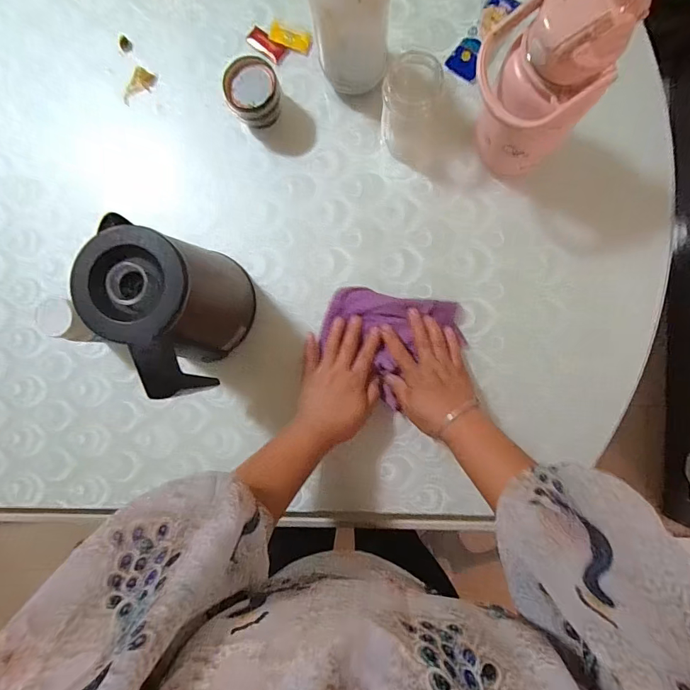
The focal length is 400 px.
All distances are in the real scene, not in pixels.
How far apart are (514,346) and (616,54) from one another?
315mm

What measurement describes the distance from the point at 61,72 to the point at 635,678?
86.0 cm

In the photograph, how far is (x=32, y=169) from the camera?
1.877 ft

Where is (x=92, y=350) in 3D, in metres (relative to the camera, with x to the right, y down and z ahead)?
(-0.354, 0.008, 0.565)

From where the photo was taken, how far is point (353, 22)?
0.428m

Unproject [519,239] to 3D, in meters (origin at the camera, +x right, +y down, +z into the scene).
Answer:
(0.230, -0.138, 0.524)

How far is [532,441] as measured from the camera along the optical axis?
504 millimetres

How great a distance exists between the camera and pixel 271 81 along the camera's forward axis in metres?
0.497

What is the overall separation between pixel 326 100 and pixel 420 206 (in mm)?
194

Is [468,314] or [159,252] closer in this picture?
[159,252]

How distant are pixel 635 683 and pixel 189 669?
0.781 ft

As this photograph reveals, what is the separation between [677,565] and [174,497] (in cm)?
38.1

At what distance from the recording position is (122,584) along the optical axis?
276 mm

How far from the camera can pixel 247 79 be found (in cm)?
49.7

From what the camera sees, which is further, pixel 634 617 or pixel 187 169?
pixel 187 169

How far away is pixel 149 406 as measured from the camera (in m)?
0.558

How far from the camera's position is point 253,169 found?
1.836 feet

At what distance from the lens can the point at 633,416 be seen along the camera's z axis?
1.269 meters

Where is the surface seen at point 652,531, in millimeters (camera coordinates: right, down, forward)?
(243, 147, 312)

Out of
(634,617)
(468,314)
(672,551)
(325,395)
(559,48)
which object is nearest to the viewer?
(634,617)

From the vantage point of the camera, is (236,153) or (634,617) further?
(236,153)

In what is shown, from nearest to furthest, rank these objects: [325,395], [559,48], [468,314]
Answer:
[559,48] → [325,395] → [468,314]

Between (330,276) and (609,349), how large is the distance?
1.238ft
